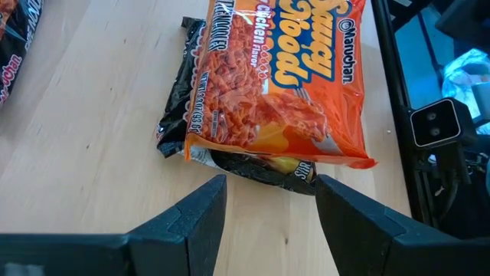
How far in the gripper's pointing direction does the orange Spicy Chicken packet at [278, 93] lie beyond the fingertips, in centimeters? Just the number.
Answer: 4.8
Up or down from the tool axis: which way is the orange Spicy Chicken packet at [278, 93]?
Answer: up
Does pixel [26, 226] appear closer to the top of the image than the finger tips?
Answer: nope
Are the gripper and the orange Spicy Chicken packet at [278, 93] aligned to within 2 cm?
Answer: nope
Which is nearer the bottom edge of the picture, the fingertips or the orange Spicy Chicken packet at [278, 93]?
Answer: the fingertips
